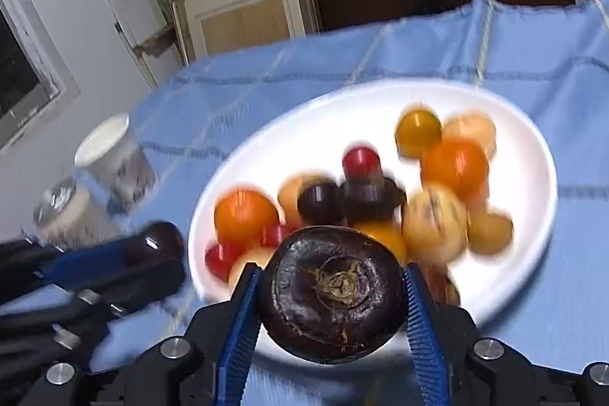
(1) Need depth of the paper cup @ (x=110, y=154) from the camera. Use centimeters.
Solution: 34.4 centimeters
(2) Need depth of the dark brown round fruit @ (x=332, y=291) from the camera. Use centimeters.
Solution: 10.6 centimeters
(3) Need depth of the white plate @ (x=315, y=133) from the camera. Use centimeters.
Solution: 35.8 centimeters
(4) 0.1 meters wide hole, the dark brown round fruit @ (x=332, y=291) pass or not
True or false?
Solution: True
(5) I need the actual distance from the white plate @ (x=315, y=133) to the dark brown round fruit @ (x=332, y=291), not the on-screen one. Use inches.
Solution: 10.3 inches
